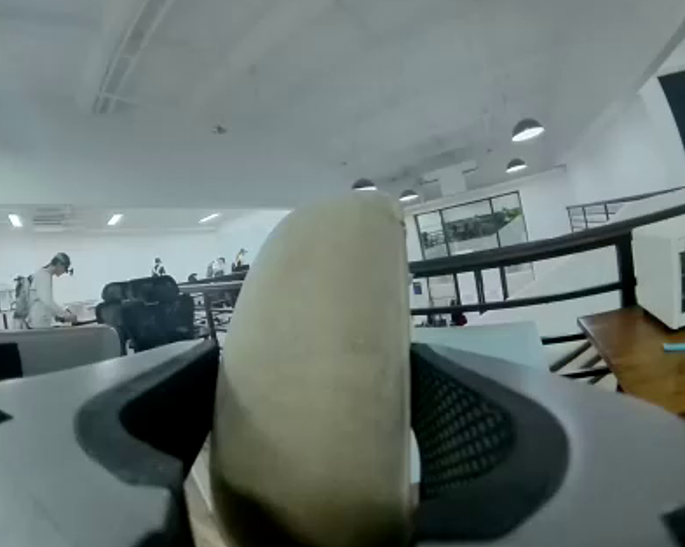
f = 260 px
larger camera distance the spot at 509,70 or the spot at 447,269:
spot at 509,70
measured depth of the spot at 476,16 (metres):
1.9
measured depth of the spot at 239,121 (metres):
3.4
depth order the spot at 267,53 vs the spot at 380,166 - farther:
spot at 380,166
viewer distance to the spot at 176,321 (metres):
1.5
